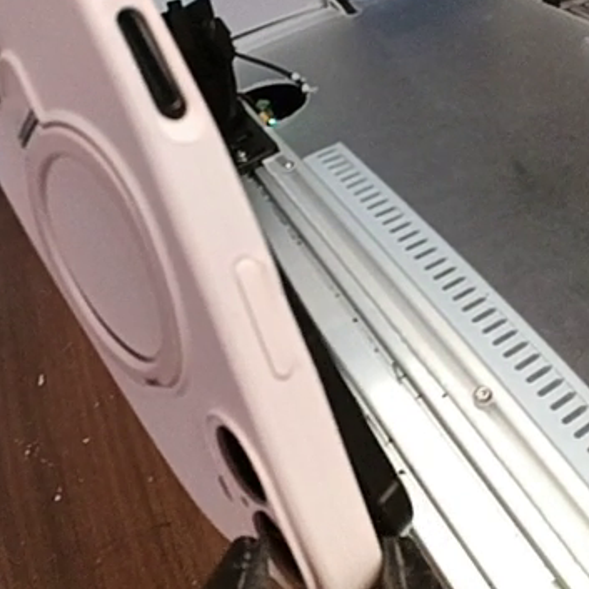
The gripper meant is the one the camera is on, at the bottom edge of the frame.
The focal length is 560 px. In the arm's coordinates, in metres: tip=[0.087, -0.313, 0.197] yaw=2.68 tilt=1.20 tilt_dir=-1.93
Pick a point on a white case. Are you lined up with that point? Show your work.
White case: at (124, 192)
Spot straight below the gripper: (321, 563)
Offset right in the picture ~ -0.017 m
Offset up in the picture ~ 0.039 m
Picture right, in the arm's axes = (cos(yaw), sin(yaw)) = (cos(2.68), sin(2.68)) = (-0.895, 0.445)
Picture up, in the arm's axes = (-sin(yaw), cos(yaw)) = (-0.445, -0.895)
Move = offset right * picture right + offset up * picture up = -0.017 * (-0.895, 0.445) + 0.039 * (-0.445, -0.895) = (-0.002, -0.042) m
Goal = tip + move = (0.087, -0.313) + (-0.002, -0.042) = (0.085, -0.355) m
Distance to move = sqrt((-0.002)**2 + (-0.042)**2) = 0.042 m
Lined up (within 0.02 m)? 0.042 >= 0.02, so no
